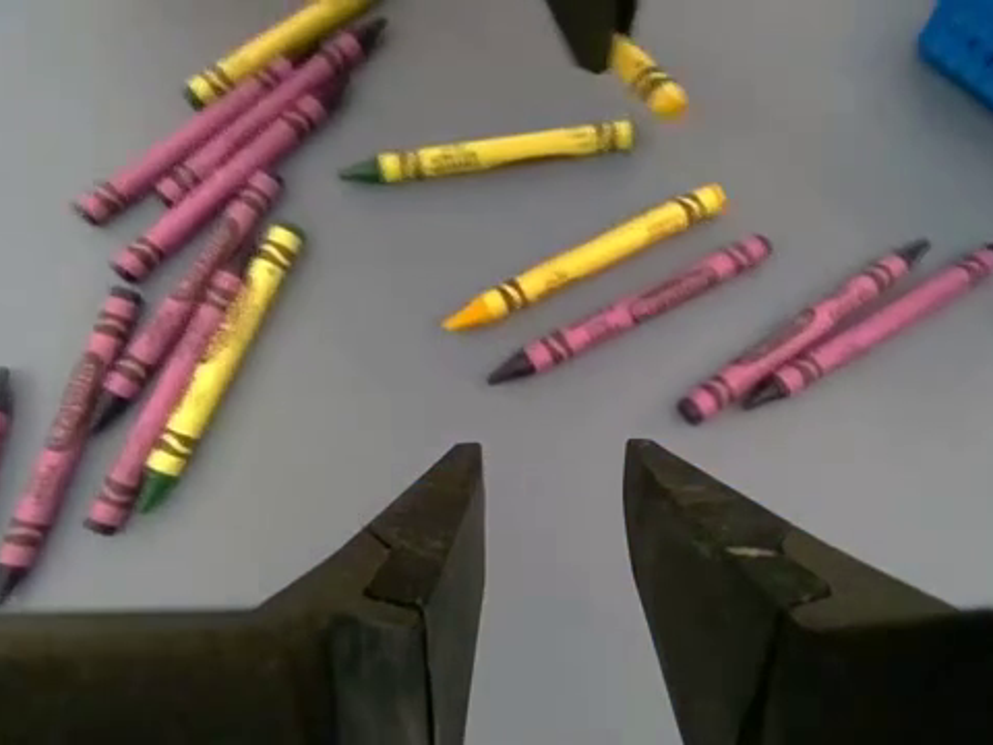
Operator: Does nudging the pink crayon at (x=718, y=392) toward the right edge of the picture mean closing in on the purple-pink crayon at (x=569, y=340) sideways?
Robot: No
Operator: The pink crayon at (x=718, y=392) is not as close as the purple-pink crayon at (x=569, y=340) to which side edge of the photo, left or right?
Robot: Left
Operator: If someone slid the yellow crayon at (x=694, y=205) farther out on the gripper's same side, would it move left or right as seen by the camera?
Robot: Right
